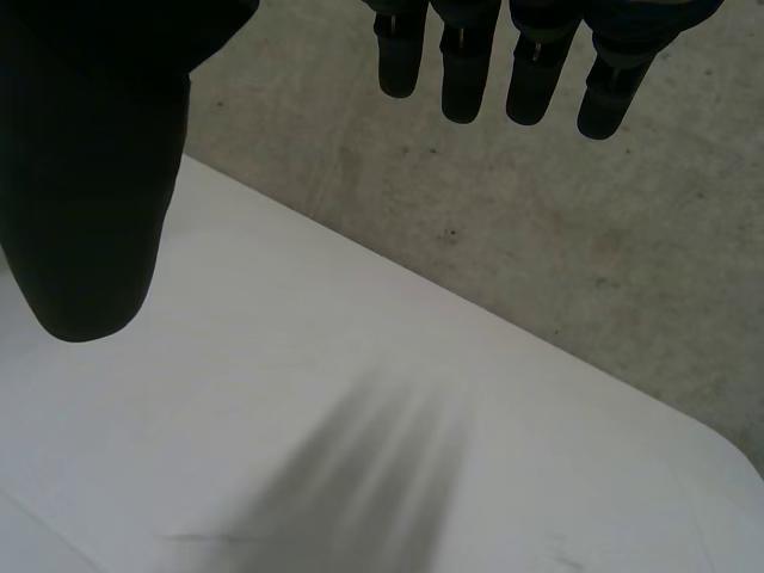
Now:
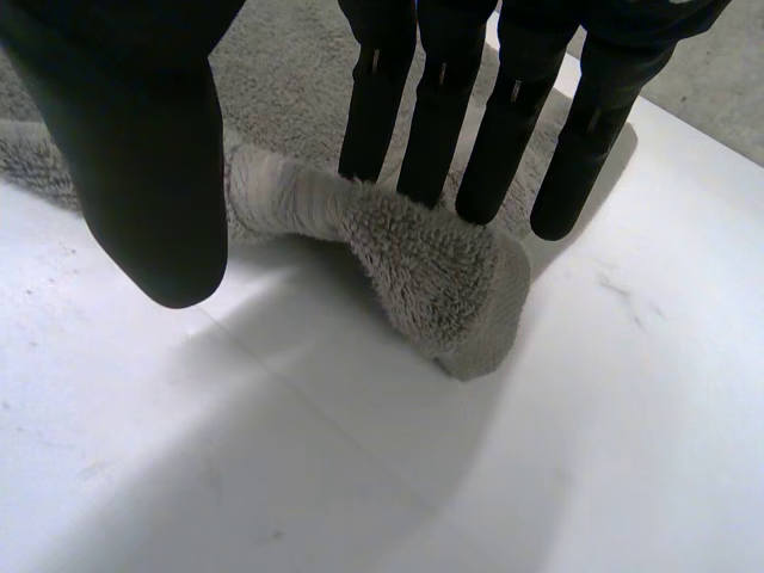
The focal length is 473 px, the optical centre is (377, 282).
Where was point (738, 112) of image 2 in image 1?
[597, 342]
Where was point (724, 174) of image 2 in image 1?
[602, 400]
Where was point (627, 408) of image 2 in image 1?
out of view
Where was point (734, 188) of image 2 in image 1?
[613, 412]
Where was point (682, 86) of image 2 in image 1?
[553, 323]
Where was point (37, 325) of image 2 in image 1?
out of view
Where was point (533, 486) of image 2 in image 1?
out of view
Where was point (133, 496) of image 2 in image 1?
out of view
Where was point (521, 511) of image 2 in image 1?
out of view
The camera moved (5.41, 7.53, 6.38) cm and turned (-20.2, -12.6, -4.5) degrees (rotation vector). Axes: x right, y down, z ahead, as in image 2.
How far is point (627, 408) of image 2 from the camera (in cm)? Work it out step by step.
Match in image 1: out of view, so can't triangulate
Estimated depth: about 19.2 cm
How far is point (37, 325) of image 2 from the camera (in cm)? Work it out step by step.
Match in image 1: out of view, so can't triangulate
Estimated depth: about 14.3 cm
